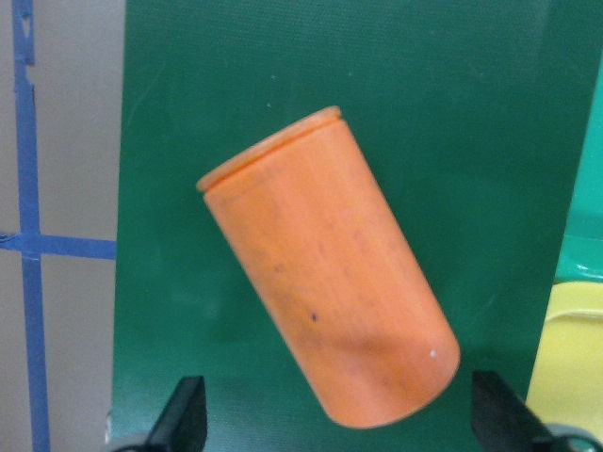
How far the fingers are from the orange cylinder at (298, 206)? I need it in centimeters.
About 7.5 cm.

